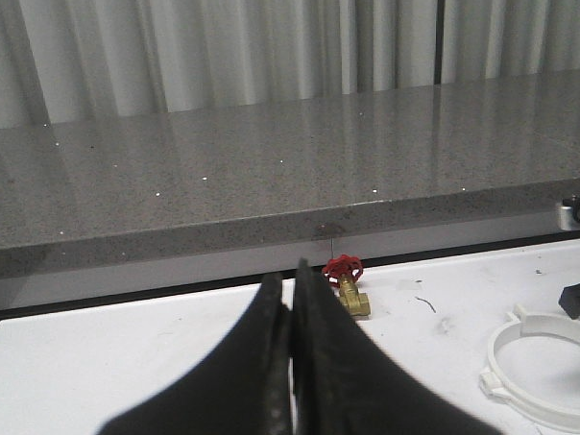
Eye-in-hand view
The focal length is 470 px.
the surface at (361, 382) camera range: 7.3 cm
viewer distance to the surface at (360, 36): 112.0 cm
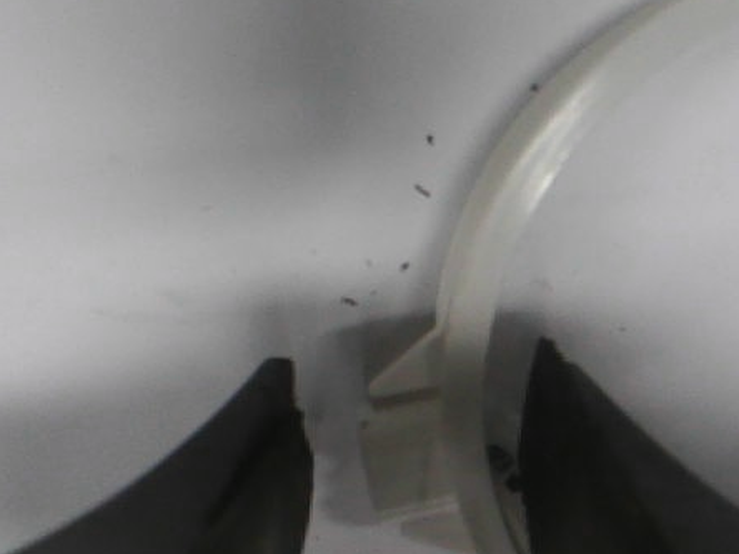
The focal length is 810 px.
the surface at (713, 197) camera range: 12.4 cm
viewer distance to the surface at (405, 360): 12.2 cm
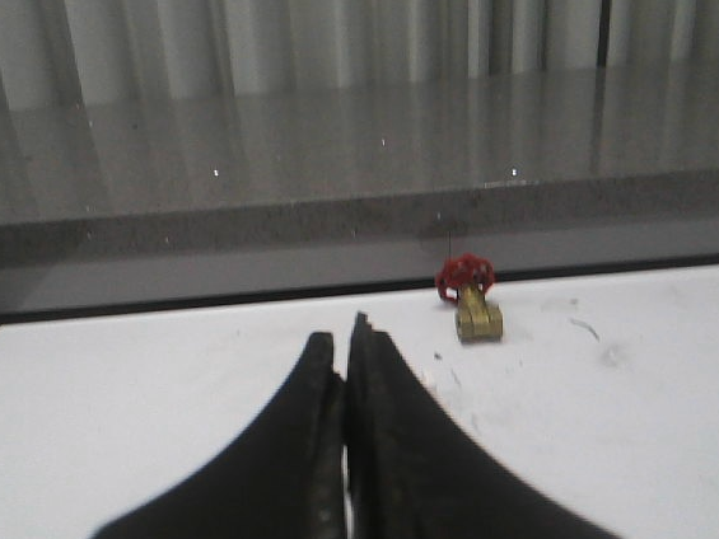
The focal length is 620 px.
the surface at (96, 364) camera range: 50.9 cm
viewer distance to the surface at (391, 251): 58.1 cm
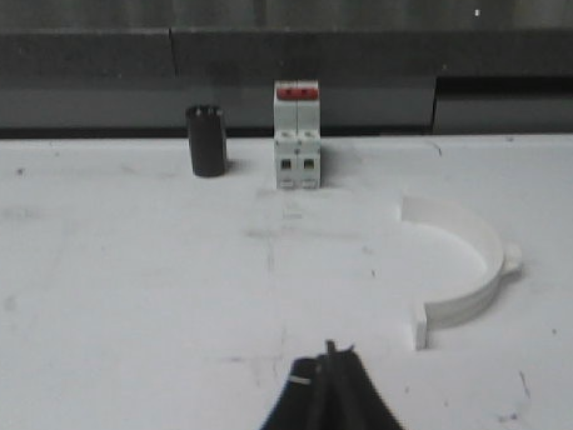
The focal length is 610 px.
the surface at (275, 209) camera range: 47.0 cm
viewer distance to the surface at (442, 423): 29.6 cm
